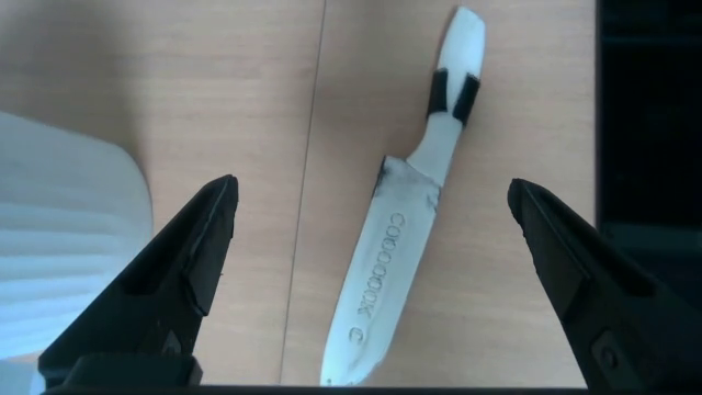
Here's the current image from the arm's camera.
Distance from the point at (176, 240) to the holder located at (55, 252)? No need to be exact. 192 mm
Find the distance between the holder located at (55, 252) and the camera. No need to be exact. 220 mm
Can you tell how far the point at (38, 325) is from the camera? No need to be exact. 229 mm
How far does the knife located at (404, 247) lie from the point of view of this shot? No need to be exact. 222 mm
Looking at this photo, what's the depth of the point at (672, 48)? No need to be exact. 213 mm
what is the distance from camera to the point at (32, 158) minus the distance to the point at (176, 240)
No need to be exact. 120 mm
